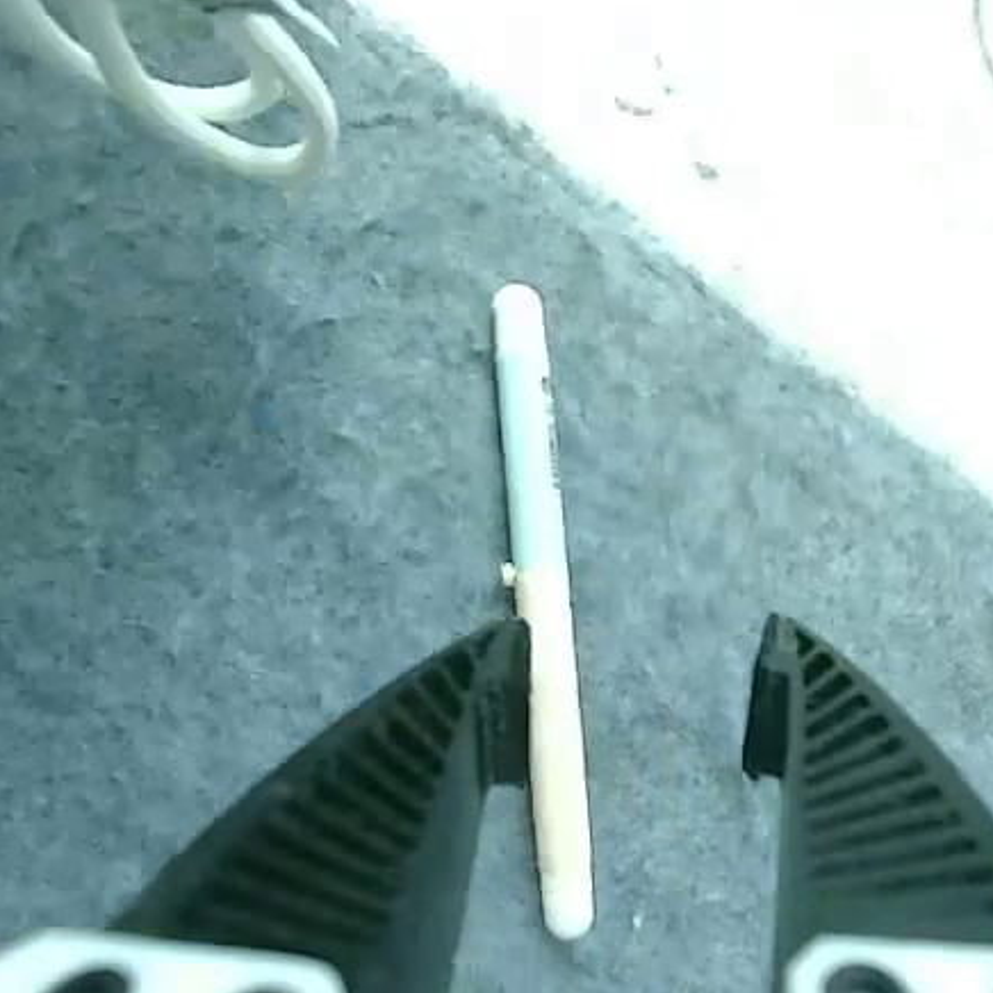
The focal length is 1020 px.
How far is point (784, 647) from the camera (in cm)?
12.3
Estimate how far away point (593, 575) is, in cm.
23.4
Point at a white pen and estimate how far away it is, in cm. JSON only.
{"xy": [538, 593], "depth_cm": 22.8}
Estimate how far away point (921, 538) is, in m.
0.245
